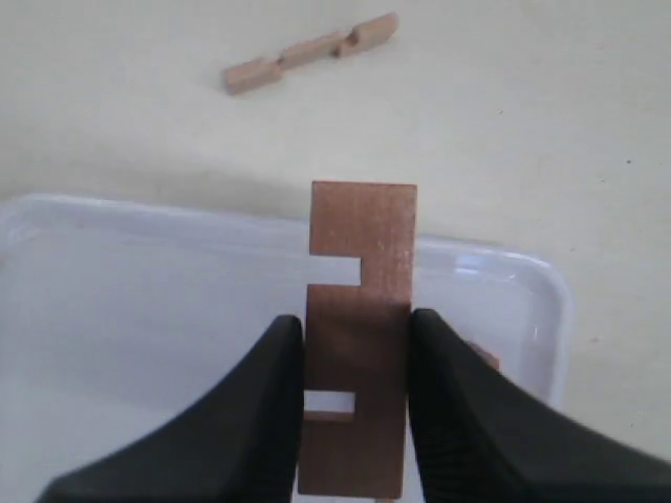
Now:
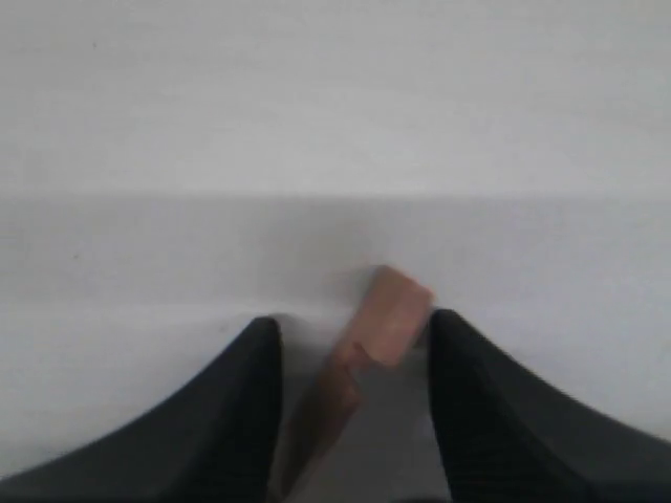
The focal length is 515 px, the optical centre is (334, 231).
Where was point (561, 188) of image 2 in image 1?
[472, 17]
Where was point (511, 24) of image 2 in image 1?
out of view
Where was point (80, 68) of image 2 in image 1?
out of view
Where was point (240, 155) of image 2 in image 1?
out of view
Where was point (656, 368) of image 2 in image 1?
[487, 124]
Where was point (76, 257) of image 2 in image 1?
out of view
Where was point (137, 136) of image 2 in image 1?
out of view
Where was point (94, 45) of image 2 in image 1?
out of view
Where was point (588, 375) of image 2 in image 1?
[454, 118]
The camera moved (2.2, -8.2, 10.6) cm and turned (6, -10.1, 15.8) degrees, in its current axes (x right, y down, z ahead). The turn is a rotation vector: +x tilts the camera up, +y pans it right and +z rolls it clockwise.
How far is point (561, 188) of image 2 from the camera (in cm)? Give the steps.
Match in image 1: (472, 17)
Lens distortion: small
With the camera's turn undone = (472, 17) rotated by (-6, 10.1, -15.8) degrees = (507, 26)
Parallax in y = 26 − 188 = -162 px
Pixels from centre = 26 − 231 = -205 px
Depth = (focal length × move down − pixels from centre × move ahead) ÷ parallax = (515 × (-8.2) − (-205) × 10.6) ÷ (-162) = (-4223 − (-2173)) ÷ (-162) = -2050 ÷ (-162) = 12.7 cm
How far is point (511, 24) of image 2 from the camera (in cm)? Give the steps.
Match in image 1: out of view, so can't triangulate
Depth ≈ 13.6 cm
